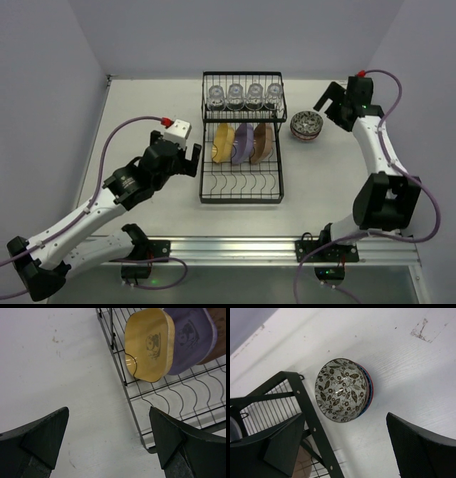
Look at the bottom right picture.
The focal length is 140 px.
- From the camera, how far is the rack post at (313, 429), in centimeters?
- Roughly 31.8 cm.
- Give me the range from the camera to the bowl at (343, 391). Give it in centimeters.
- Looks like 30.0 cm.
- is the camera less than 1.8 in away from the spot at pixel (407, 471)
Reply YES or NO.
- NO.
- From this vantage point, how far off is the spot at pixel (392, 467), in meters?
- It's 0.316 m away.
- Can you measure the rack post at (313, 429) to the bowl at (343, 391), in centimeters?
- I get 11.2 cm.
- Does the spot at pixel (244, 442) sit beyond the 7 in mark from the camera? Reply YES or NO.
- NO.
